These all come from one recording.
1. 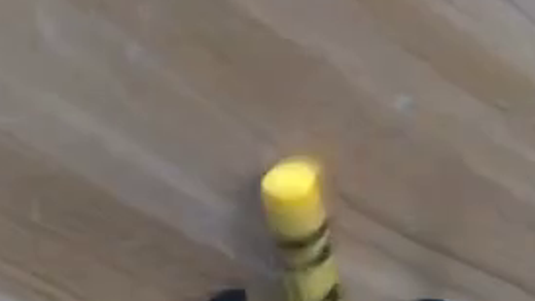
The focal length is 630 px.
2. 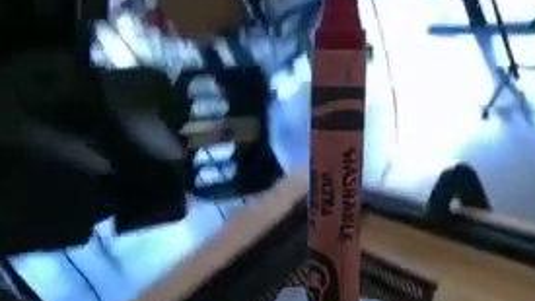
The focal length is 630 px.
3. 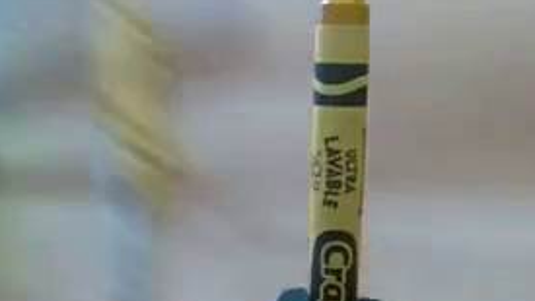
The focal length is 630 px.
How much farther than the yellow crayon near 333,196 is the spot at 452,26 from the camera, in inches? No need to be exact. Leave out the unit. 5
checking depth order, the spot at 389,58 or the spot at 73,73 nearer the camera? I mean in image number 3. spot at 389,58
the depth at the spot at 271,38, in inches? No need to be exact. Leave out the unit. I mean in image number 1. 3
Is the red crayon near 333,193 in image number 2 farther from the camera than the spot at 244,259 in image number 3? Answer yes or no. No.
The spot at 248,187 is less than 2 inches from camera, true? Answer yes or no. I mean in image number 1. No.
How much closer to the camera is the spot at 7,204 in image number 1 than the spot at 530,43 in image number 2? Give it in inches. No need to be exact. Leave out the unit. 112
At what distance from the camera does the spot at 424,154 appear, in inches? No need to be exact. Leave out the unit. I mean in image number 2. 100
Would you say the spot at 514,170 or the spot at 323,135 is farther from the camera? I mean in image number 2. spot at 514,170
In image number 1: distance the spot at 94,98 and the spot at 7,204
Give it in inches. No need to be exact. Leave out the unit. 1
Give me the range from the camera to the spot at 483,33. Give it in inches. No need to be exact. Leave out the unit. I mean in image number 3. 8
